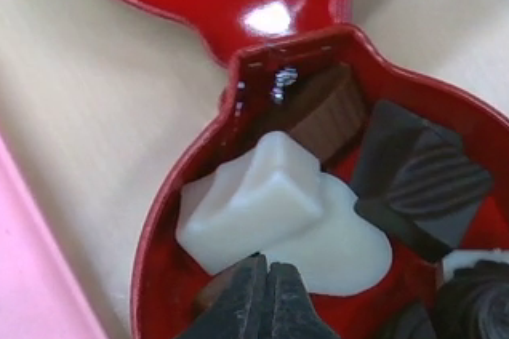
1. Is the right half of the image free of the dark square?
No.
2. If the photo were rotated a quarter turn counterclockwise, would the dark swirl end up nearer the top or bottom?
Top.
